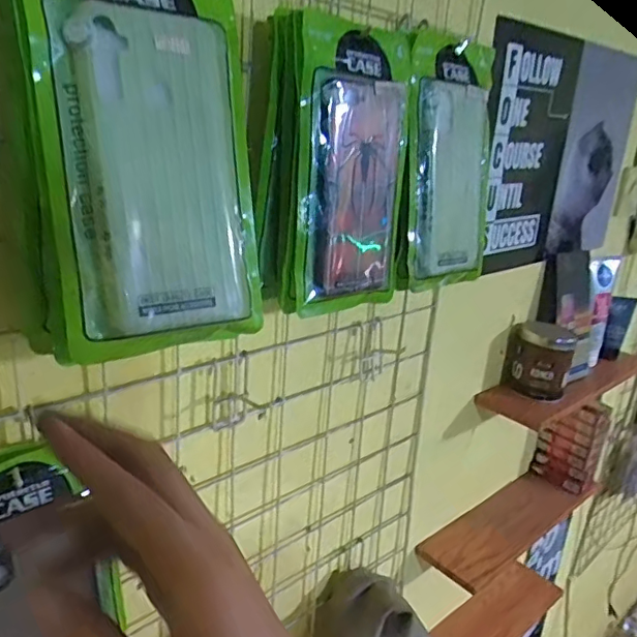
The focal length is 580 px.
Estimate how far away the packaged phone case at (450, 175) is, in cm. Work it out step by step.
Opposite edges: (446, 32), (431, 287)
Real size ≈ 22.5 cm
Size in pixels = √((446 - 431)² + (287 - 32)²) = 255 px
Distance = focal length × real size / size in pixels = 580 × 22.5 / 255 = 51.2 cm
